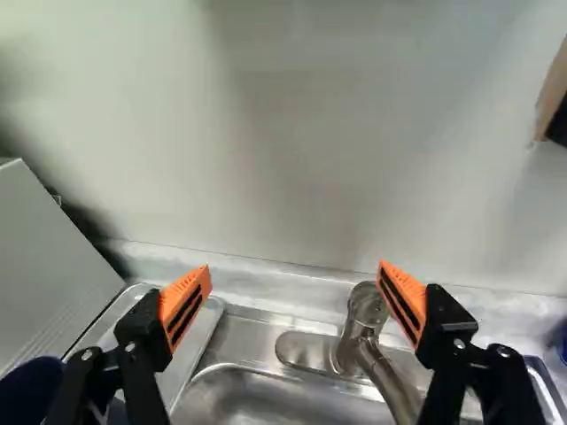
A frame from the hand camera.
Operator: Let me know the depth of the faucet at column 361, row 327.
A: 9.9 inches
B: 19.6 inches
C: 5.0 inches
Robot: A
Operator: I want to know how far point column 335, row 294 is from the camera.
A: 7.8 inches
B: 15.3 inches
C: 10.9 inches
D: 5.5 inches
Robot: B
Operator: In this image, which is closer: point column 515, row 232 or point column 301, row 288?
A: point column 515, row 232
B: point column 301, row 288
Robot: A
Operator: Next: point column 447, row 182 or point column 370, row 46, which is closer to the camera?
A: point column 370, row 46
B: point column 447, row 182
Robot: A
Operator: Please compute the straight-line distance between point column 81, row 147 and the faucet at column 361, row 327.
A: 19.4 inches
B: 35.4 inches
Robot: A
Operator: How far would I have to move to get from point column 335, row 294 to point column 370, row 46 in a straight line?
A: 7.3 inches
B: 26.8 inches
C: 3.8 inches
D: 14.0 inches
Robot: D
